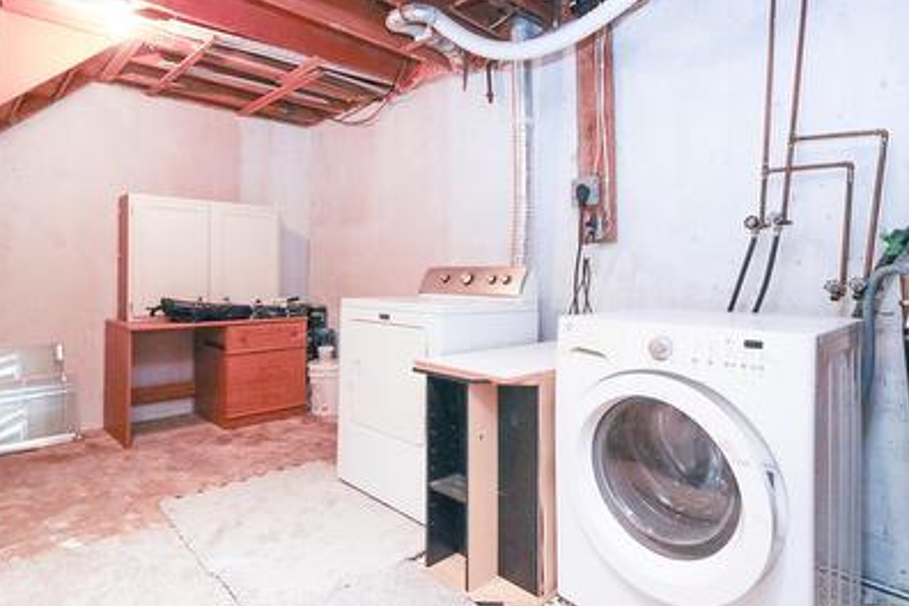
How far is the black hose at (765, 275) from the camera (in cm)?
201.4
